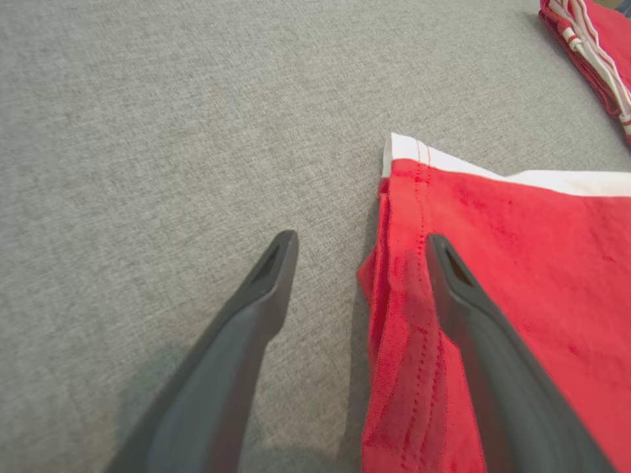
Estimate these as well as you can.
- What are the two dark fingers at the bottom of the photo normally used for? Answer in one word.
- Gripping
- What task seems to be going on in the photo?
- A gripper seems to be handling or folding cloth items.
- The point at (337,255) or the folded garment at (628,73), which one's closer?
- The point at (337,255) is the nearer one.
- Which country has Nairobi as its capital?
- Kenya
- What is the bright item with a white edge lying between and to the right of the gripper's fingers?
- A piece of red fabric
